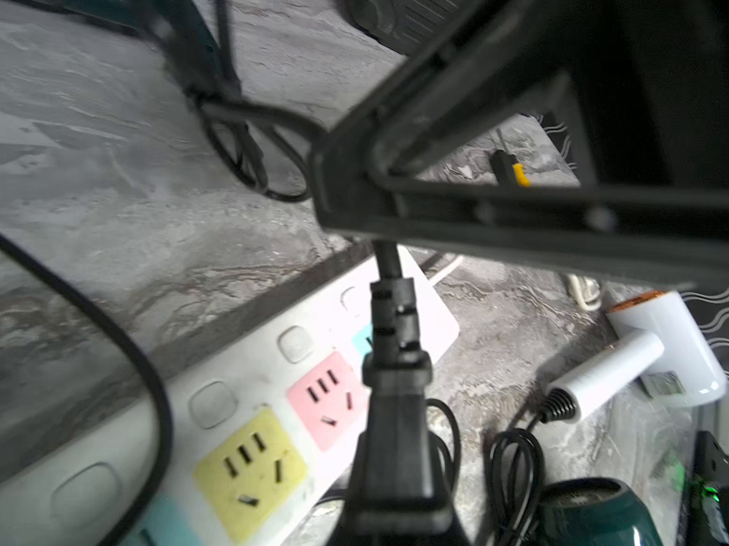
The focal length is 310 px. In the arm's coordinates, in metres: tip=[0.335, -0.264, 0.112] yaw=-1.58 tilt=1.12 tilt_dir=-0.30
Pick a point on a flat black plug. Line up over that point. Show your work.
Flat black plug: pixel (396, 425)
Where the gripper would land: (323, 453)
Error right in the image: about -0.012 m, after correcting for the viewing angle (in raw pixels, the point is right of the landing spot)
Error up in the image: about 0.002 m
Image right, in the arm's axes = (cos(yaw), sin(yaw)) = (cos(-1.58), sin(-1.58)) = (-0.009, -1.000)
Image up, in the arm's axes = (-sin(yaw), cos(yaw)) = (1.000, -0.009)
Move = error right * image right + error up * image up = -0.012 * (-0.009, -1.000) + 0.002 * (1.000, -0.009) = (0.002, 0.012) m
Goal = tip + move = (0.335, -0.264) + (0.002, 0.012) = (0.337, -0.252) m
Distance to move = sqrt(0.002^2 + 0.012^2) = 0.012 m
Already lined up (within 0.02 m)? 0.012 < 0.02, so yes
